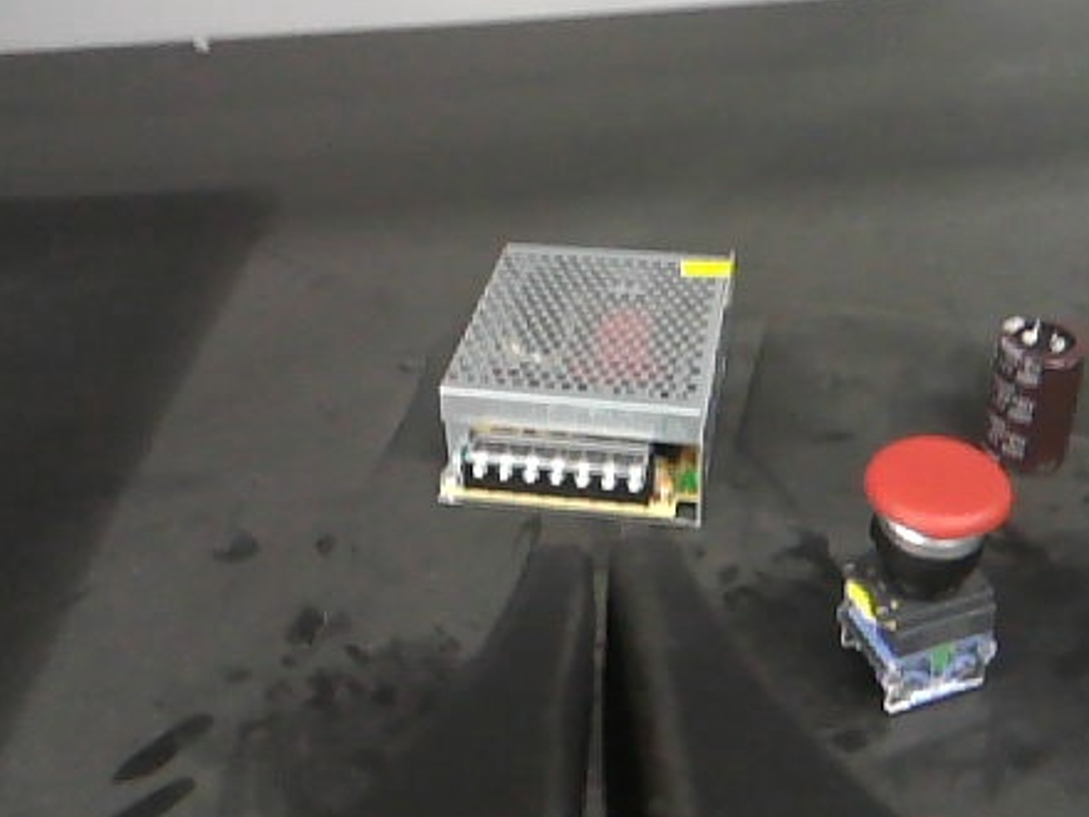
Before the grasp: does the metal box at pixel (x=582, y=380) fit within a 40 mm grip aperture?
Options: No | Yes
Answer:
No
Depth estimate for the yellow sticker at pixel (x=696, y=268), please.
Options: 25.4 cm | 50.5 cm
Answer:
50.5 cm
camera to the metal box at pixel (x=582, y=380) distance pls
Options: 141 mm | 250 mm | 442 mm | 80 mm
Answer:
442 mm
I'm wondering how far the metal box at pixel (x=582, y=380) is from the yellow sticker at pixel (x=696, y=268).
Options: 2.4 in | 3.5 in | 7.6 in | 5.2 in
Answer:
3.5 in
